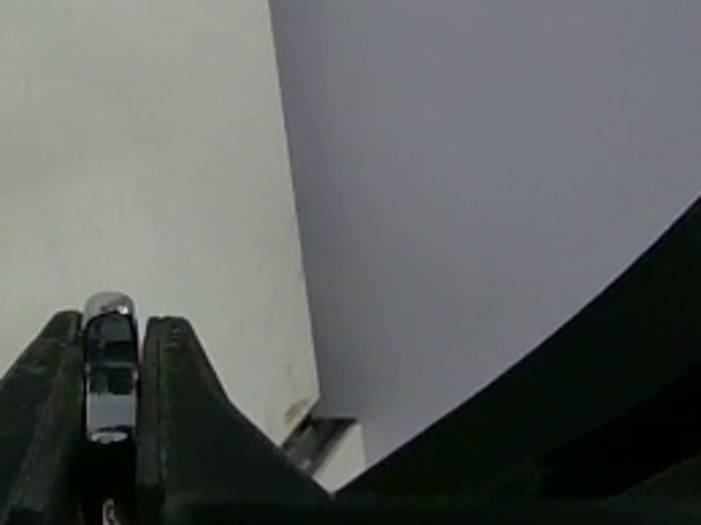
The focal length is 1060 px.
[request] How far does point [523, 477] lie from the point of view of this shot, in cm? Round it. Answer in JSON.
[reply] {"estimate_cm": 15}
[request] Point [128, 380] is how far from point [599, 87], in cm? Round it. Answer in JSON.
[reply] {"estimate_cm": 61}
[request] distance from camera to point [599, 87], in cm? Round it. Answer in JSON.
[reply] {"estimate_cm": 70}
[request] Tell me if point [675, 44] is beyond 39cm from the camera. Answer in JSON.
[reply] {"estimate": true}
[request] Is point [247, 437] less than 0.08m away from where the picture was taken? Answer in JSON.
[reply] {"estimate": false}
